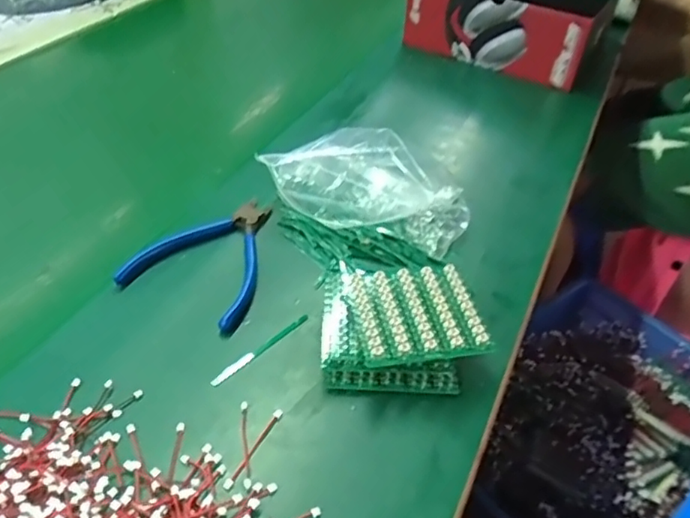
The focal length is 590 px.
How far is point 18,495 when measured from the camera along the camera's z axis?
1.044 ft

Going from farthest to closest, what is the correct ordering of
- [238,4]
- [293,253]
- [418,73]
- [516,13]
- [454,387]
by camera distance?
[238,4], [418,73], [516,13], [293,253], [454,387]

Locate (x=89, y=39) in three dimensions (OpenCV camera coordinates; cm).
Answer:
(-45.1, -38.8, 104.4)

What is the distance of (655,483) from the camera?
82.6cm

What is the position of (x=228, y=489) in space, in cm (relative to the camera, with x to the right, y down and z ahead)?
(-6.7, 13.2, 33.9)

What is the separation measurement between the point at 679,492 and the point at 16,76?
1194 millimetres

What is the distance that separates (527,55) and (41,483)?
705 millimetres

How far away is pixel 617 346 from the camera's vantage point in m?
0.975

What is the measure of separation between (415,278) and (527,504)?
493 millimetres

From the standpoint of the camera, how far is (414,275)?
42.9 centimetres

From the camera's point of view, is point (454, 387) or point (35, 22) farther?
point (35, 22)

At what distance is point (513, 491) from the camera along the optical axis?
0.772m

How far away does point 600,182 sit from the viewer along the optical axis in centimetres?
104.8

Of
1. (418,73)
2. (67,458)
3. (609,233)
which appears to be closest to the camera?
(67,458)

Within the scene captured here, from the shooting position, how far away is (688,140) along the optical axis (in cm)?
101.9

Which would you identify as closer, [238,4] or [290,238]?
[290,238]

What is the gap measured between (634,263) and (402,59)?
27.30 inches

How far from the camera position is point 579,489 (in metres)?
0.770

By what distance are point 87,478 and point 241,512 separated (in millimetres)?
90

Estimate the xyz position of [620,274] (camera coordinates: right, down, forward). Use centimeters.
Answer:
(57.8, 3.2, 123.8)

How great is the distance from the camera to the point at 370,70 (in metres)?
1.463

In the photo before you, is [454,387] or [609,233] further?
[609,233]

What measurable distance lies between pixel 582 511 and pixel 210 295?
0.596 metres
